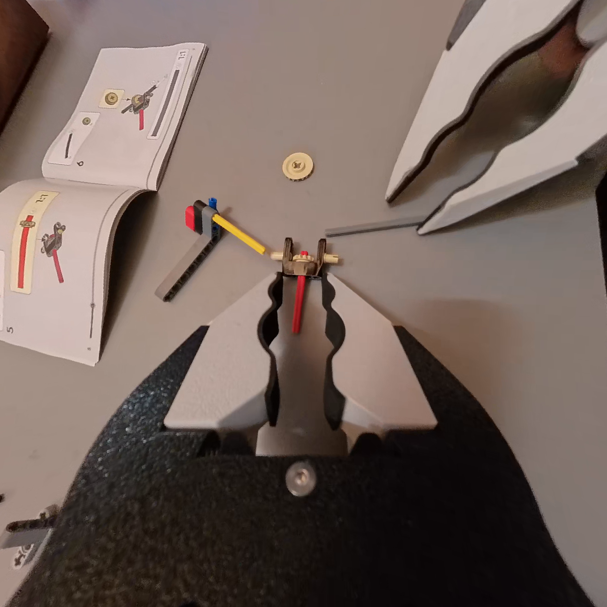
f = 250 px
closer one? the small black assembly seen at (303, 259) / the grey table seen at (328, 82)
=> the small black assembly
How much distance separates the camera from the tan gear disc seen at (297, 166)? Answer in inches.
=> about 7 in
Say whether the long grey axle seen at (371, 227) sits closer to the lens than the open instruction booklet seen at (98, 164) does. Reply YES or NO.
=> YES
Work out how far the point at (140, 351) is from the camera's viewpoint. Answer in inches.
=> about 6 in
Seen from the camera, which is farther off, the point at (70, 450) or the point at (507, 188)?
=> the point at (70, 450)
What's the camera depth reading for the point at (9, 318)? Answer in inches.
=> about 7 in
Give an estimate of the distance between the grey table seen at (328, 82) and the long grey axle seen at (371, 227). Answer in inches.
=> about 5 in
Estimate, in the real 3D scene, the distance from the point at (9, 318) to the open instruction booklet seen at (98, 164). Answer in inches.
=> about 5 in
